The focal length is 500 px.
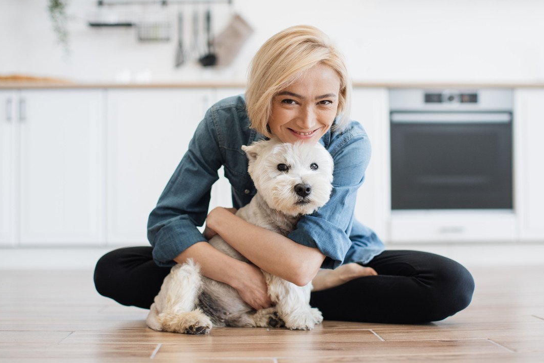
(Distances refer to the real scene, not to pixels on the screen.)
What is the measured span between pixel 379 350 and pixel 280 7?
3095 mm

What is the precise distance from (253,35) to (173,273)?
2.71 meters

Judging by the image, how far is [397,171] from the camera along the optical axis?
3179 mm

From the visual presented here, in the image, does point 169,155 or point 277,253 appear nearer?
point 277,253

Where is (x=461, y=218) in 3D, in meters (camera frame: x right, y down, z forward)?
(1.18, 0.23, 3.14)

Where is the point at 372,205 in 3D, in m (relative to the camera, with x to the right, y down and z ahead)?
(0.62, 0.15, 3.11)

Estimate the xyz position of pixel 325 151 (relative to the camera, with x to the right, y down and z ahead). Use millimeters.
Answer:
(153, -86, 1439)

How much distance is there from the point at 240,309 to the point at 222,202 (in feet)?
5.37

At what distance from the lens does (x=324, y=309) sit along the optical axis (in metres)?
1.64

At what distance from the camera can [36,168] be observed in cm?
309

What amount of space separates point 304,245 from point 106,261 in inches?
27.5

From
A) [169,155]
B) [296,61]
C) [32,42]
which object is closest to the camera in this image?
[296,61]

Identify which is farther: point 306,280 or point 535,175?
point 535,175

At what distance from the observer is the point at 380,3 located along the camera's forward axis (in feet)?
12.5

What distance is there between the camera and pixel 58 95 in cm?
310

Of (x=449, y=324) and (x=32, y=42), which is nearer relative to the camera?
(x=449, y=324)

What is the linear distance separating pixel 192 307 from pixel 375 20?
120 inches

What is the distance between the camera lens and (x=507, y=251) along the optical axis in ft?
10.6

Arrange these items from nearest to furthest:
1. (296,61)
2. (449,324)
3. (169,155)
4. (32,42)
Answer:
1. (296,61)
2. (449,324)
3. (169,155)
4. (32,42)

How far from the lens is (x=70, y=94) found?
310 centimetres

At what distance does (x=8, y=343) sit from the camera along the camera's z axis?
51.9 inches

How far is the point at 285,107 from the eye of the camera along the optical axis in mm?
1369

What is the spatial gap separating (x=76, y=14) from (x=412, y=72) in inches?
102
